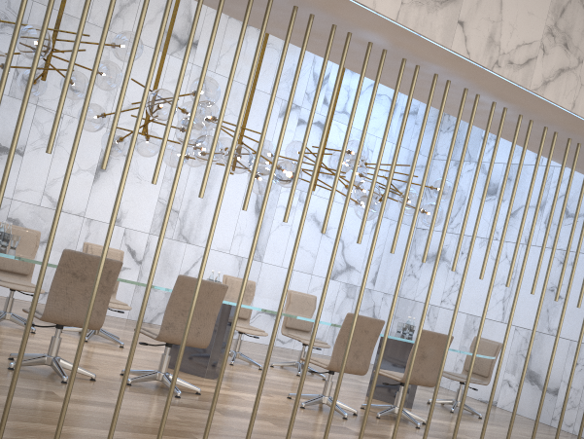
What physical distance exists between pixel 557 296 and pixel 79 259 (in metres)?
3.47

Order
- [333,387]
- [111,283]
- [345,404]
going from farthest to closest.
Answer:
[333,387] → [345,404] → [111,283]

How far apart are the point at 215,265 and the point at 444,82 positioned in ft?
27.5

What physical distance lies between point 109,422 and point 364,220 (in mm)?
2341

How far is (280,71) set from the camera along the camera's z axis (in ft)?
13.3

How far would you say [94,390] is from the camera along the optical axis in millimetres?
6503

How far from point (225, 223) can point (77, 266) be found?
6.46m

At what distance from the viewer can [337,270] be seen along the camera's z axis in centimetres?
1428

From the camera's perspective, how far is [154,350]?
958 cm

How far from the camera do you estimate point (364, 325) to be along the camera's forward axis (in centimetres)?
823

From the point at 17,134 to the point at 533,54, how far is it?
2.74 m

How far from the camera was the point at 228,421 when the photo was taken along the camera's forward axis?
659 cm

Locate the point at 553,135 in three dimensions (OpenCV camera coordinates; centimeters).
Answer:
(158, -51, 523)

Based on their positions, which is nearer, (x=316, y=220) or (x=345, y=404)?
(x=345, y=404)

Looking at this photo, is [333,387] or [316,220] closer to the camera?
[333,387]

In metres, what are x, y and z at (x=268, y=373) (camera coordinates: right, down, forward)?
(-0.28, 1.81, 10.13)

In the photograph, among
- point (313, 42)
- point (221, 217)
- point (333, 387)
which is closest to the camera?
point (313, 42)

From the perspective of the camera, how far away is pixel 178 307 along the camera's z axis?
7.11 meters

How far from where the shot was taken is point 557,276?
12.6m

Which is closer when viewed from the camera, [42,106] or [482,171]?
[42,106]

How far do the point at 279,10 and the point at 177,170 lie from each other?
3.62 feet

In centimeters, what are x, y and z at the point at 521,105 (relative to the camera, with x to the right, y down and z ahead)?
(133, -66, 501)

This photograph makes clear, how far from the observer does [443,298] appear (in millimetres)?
14290
